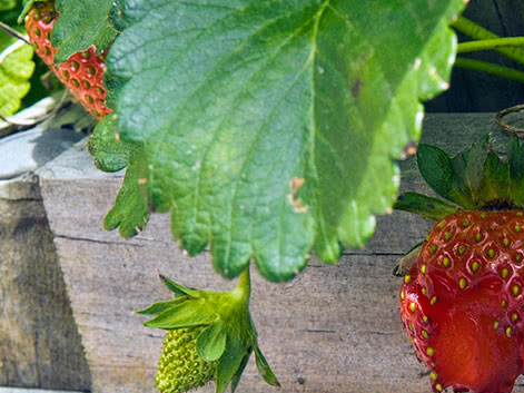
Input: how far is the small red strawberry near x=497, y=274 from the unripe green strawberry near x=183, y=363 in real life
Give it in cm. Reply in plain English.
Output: The distance is about 5.4 centimeters.
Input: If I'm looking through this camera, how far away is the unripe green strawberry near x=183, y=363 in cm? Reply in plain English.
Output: I'd say 19.7 centimeters.
